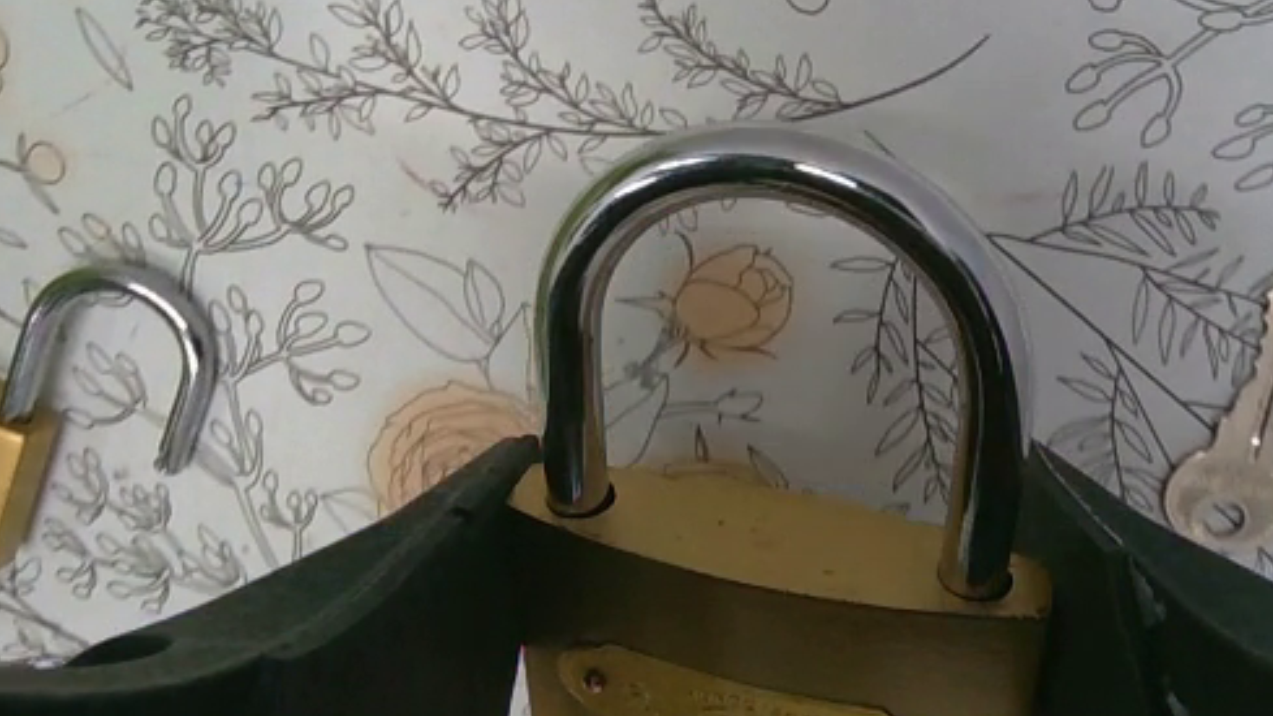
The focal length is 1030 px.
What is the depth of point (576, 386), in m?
0.117
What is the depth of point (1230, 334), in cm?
15.3
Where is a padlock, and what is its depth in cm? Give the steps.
Position in the image: (766, 670)
Edges: (542, 462), (1015, 525)
Size in pixels = √((1015 − 542)² + (525 − 462)²) = 477 px
True size ≈ 5.5 cm
Distance = focal length × true size / size in pixels = 1030 × 5.5 / 477 = 11.9 cm
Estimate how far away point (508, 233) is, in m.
0.162
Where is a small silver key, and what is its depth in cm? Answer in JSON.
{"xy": [1230, 498], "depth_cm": 16.0}
